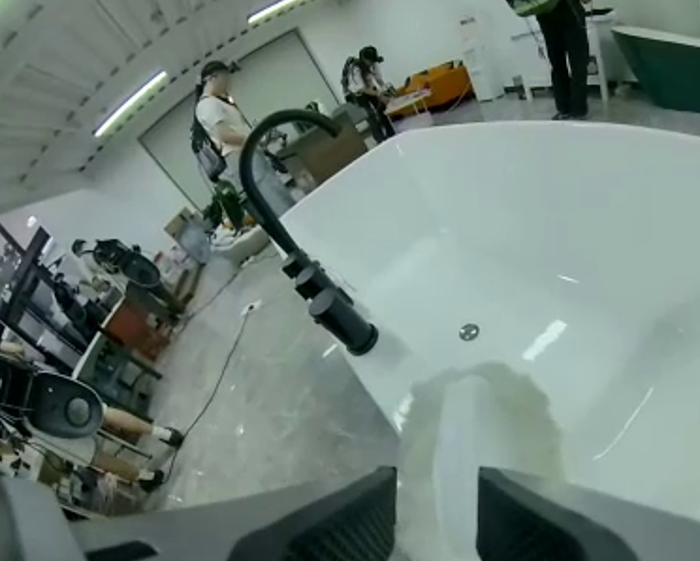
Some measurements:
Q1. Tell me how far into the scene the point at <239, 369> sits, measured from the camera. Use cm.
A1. 178.3 cm

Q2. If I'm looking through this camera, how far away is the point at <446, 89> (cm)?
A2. 374.8 cm

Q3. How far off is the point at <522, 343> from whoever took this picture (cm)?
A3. 68.7 cm

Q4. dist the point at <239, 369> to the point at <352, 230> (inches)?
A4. 46.0 in

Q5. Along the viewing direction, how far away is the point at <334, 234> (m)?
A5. 1.251 m

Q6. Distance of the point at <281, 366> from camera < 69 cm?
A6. No

